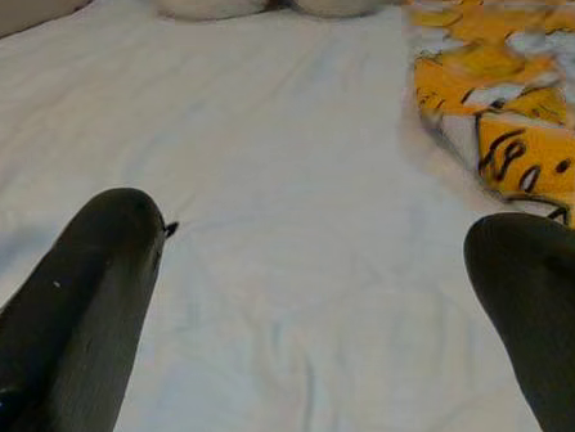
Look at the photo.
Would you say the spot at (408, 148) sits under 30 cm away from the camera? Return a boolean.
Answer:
false
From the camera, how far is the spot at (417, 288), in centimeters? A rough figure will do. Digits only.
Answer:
35
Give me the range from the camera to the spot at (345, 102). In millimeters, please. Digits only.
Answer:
641
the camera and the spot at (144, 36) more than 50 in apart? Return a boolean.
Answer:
false
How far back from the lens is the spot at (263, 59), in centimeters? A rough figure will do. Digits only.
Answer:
79
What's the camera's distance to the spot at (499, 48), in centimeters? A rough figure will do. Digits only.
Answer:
77
